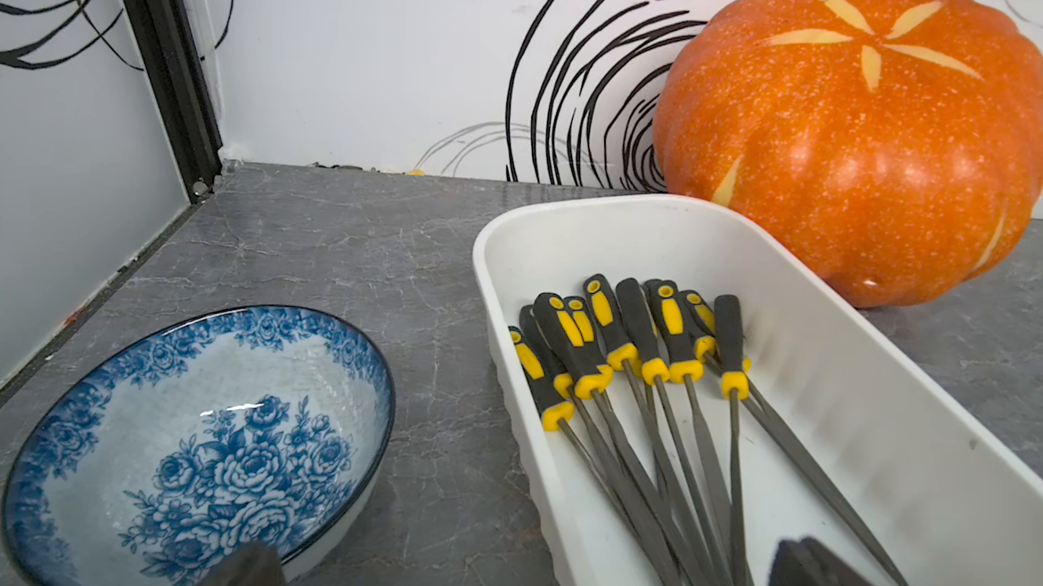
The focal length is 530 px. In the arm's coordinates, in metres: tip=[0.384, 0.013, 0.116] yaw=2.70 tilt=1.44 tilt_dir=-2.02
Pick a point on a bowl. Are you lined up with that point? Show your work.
Bowl: pixel (136, 406)
Going straight down, the gripper lands: below the image
Error right in the image ≈ -0.148 m
Error up in the image ≈ 0.090 m
Image right, in the arm's axes = (cos(yaw), sin(yaw)) = (cos(2.70), sin(2.70)) = (-0.904, 0.427)
Image up, in the arm's axes = (-sin(yaw), cos(yaw)) = (-0.427, -0.904)
Move = error right * image right + error up * image up = -0.148 * (-0.904, 0.427) + 0.090 * (-0.427, -0.904) = (0.095, -0.145) m
Goal = tip + move = (0.384, 0.013) + (0.095, -0.145) = (0.479, -0.132) m
Distance to move = sqrt(0.095^2 + (-0.145)^2) = 0.173 m
Lined up (within 0.02 m)? 0.173 >= 0.02, so no
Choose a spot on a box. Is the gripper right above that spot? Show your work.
Box: pixel (934, 479)
Going straight down, the gripper lands: below the image
Error right in the image ≈ 0.165 m
Error up in the image ≈ 0.076 m
Image right, in the arm's axes = (cos(yaw), sin(yaw)) = (cos(2.70), sin(2.70)) = (-0.904, 0.427)
Image up, in the arm's axes = (-sin(yaw), cos(yaw)) = (-0.427, -0.904)
Move = error right * image right + error up * image up = 0.165 * (-0.904, 0.427) + 0.076 * (-0.427, -0.904) = (-0.182, 0.002) m
Goal = tip + move = (0.384, 0.013) + (-0.182, 0.002) = (0.202, 0.015) m
Distance to move = sqrt((-0.182)^2 + 0.002^2) = 0.182 m
Lined up (within 0.02 m)? 0.182 >= 0.02, so no
